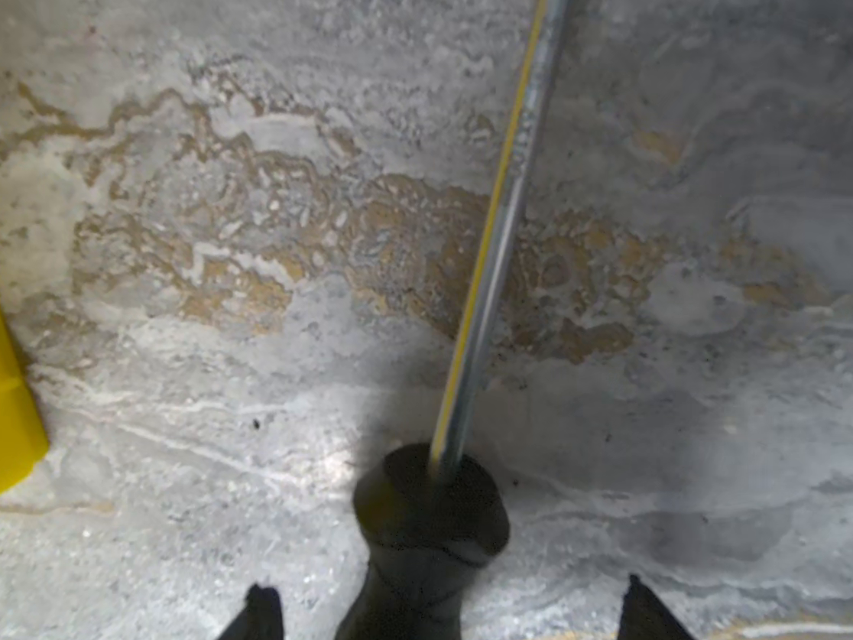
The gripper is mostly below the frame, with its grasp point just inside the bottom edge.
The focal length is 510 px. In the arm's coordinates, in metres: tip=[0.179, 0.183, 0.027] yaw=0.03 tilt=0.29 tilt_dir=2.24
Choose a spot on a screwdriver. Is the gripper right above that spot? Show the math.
Screwdriver: at (422, 529)
Going straight down, the gripper lands at: (453, 617)
Error right in the image ≈ -0.007 m
Error up in the image ≈ 0.016 m
Image right, in the arm's axes = (cos(yaw), sin(yaw)) = (cos(0.03), sin(0.03)) = (1.000, 0.030)
Image up, in the arm's axes = (-sin(yaw), cos(yaw)) = (-0.030, 1.000)
Move = error right · image right + error up · image up = -0.007 · (1.000, 0.030) + 0.016 · (-0.030, 1.000) = (-0.007, 0.016) m
Goal = tip + move = (0.179, 0.183) + (-0.007, 0.016) = (0.172, 0.199) m
Distance to move = √((-0.007)² + 0.016²) = 0.017 m
Lined up (within 0.02 m)? 0.017 < 0.02, so yes
